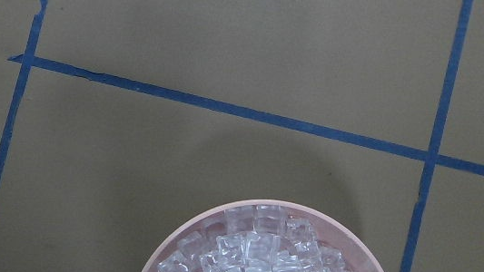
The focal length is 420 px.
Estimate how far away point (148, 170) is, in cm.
40.9
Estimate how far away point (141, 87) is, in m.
0.41
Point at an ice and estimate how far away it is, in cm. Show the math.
Position in the image: (239, 217)
Edges: (226, 221), (253, 217)
Size in the image = √((253 - 226)² + (221 - 217)²) = 27 px
True size ≈ 2.2 cm
Distance = focal length × true size / size in the image = 420 × 2.2 / 27 = 34.2 cm
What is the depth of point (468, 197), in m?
0.40
